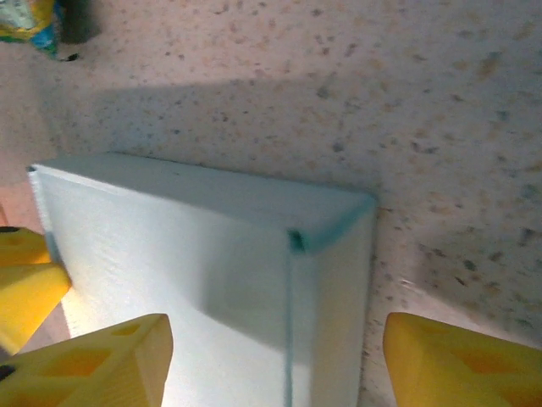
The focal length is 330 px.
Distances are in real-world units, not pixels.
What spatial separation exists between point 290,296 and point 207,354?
47 millimetres

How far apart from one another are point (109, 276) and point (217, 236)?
7.4cm

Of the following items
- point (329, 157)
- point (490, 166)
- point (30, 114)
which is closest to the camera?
point (490, 166)

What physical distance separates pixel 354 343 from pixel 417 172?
0.195 ft

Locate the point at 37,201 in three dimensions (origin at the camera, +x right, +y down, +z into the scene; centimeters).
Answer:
(-11.1, -0.3, 15.6)

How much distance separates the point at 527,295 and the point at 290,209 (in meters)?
0.066

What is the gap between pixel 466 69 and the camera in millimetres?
80

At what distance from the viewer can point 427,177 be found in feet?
0.302

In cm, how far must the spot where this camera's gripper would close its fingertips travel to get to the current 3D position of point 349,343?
2.7

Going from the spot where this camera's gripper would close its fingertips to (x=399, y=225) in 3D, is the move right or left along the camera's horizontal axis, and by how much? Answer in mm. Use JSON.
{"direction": "right", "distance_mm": 37}

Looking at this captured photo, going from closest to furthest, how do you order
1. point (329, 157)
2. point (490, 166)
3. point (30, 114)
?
point (490, 166), point (329, 157), point (30, 114)

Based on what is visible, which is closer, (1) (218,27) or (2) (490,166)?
(2) (490,166)

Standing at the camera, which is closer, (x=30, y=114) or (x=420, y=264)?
(x=420, y=264)

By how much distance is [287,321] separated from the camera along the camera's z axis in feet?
0.266

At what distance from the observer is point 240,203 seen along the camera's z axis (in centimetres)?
9.2

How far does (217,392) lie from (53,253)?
0.369 feet

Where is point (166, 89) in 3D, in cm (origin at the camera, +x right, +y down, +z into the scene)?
(-4.6, -5.1, 14.4)

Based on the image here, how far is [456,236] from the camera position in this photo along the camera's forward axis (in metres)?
0.092

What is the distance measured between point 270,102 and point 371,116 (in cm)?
3.6

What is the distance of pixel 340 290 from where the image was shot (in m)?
0.087

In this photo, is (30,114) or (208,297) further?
(30,114)

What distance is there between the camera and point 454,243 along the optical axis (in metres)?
0.093

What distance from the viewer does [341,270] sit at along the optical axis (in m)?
0.085

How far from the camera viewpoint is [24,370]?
63 millimetres

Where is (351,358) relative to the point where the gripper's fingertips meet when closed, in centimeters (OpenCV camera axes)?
(2.5, 1.5, 1.6)

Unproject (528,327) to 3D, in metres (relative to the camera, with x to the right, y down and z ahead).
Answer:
(0.068, 0.032, 0.087)

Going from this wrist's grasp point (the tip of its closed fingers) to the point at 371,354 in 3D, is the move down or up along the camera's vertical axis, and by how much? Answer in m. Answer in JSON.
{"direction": "down", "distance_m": 0.019}
